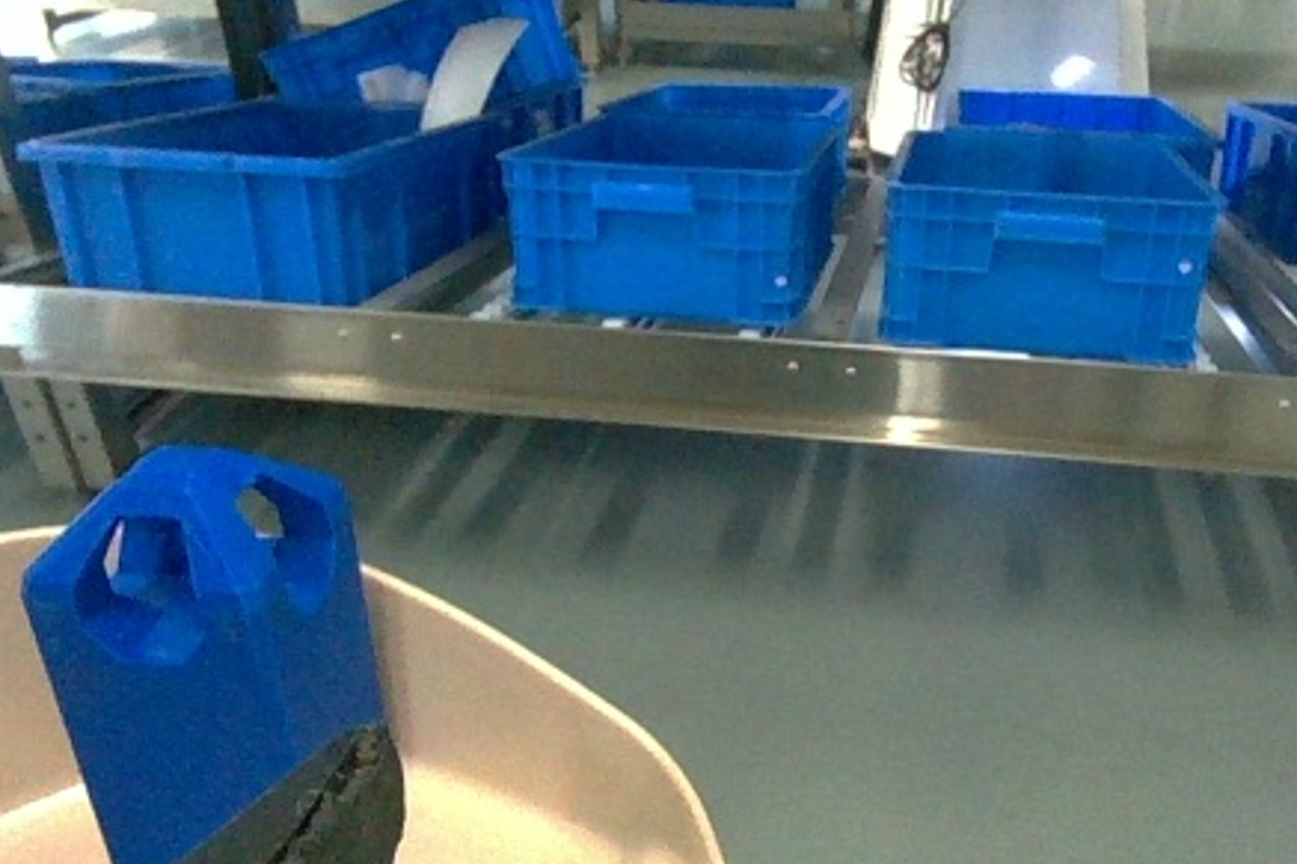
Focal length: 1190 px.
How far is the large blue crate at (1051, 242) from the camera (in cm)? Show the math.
True size ≈ 31.5 cm
Edge pixels: (888, 229), (1205, 255)
Size in pixels = sqrt((1205 - 888)^2 + (255 - 229)^2) = 318 px
Depth = focal length * true size / size in pixels = 1190 * 31.5 / 318 = 117.9 cm
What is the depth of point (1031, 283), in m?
1.213
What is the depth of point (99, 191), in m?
1.264
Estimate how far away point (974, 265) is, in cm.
121.3
